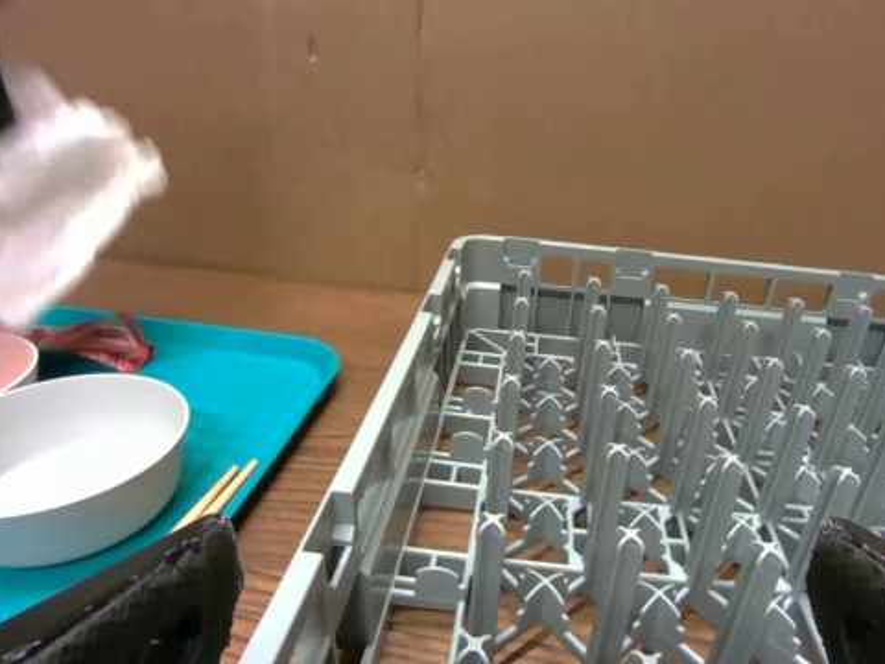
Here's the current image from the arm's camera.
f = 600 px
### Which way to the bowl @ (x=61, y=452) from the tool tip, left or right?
Left.

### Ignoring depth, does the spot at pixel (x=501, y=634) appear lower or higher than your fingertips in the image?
Lower.

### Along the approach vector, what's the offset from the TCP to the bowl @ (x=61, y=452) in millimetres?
211 mm.

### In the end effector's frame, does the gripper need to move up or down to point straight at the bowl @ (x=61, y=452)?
Down.

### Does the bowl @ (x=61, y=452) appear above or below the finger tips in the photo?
Above.

